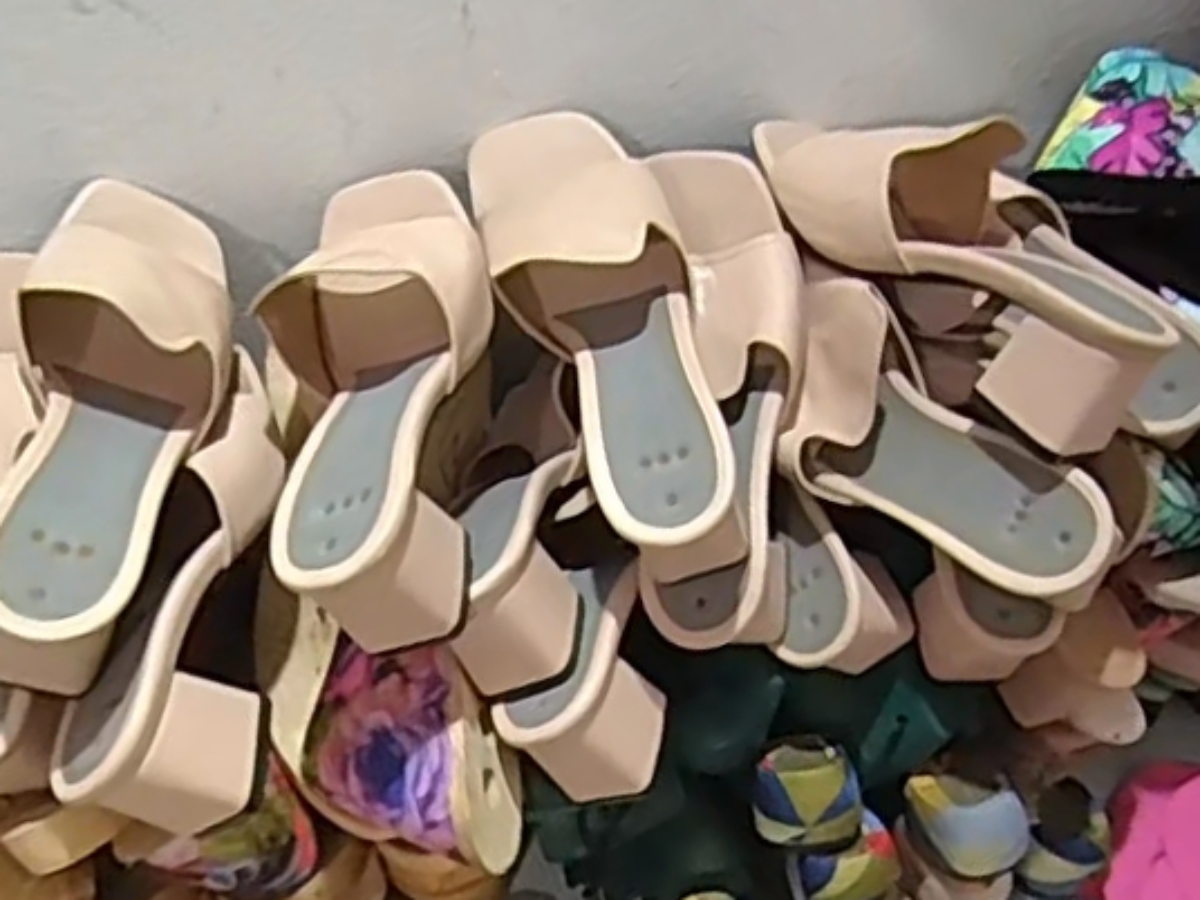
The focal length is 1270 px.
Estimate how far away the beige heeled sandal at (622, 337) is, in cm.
56.8
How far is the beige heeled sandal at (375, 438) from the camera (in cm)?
53.7
